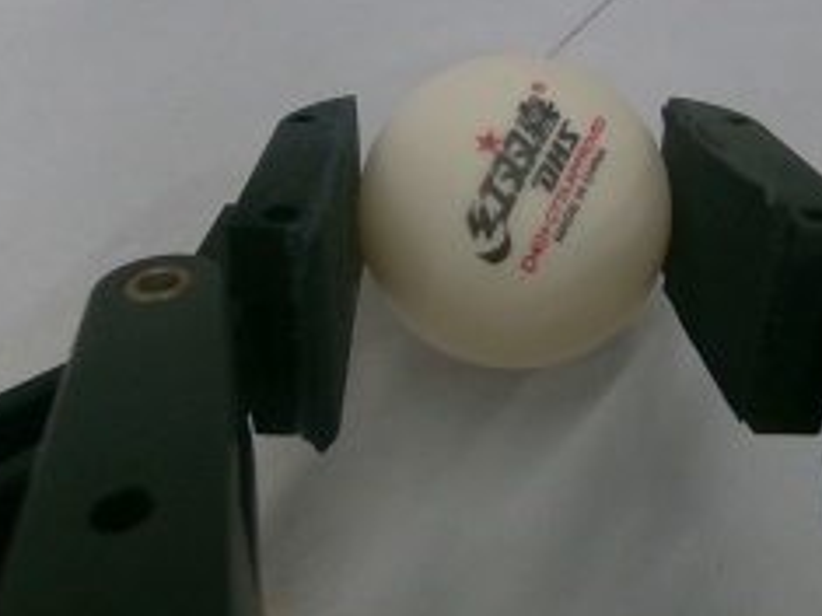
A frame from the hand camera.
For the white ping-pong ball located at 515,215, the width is 3.9cm.
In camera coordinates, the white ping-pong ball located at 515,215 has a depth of 9.0cm.
